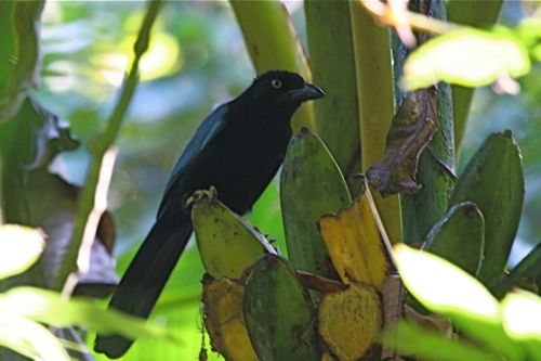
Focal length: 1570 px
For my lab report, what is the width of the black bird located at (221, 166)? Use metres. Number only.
0.082
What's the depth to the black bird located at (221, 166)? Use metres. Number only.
1.501
